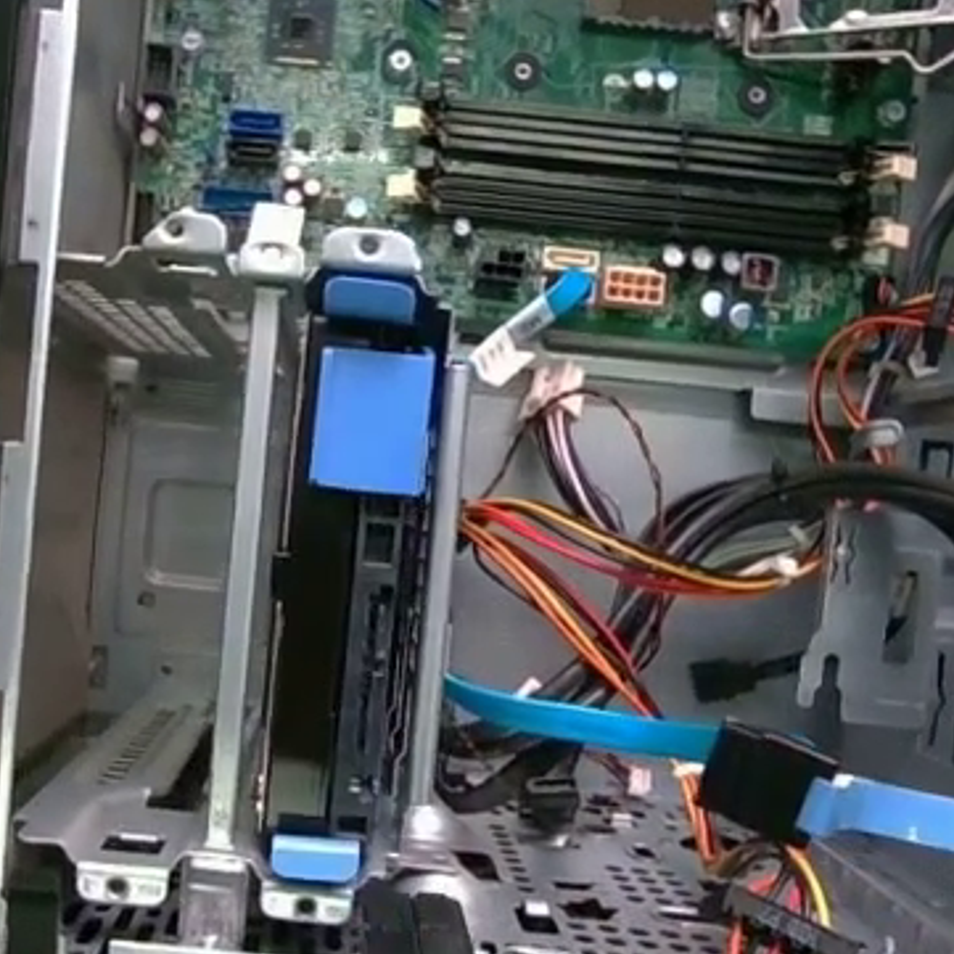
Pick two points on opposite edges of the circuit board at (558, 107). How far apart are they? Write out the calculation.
Actual size ≈ 24.3 cm
Edges: (147, 79), (906, 132)
Apparent size = √((906 − 147)² + (132 − 79)²) = 761 px
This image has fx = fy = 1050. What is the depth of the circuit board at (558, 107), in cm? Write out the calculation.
Distance from the camera = focal length × actual size / apparent size = 1050 × 24.3 / 761 = 33.5 cm
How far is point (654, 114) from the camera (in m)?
0.33
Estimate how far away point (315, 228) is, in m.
0.33
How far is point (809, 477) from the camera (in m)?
0.29
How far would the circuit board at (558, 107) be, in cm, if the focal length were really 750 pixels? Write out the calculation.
Distance from the camera = focal length × actual size / apparent size = 750 × 24.3 / 761 = 23.9 cm
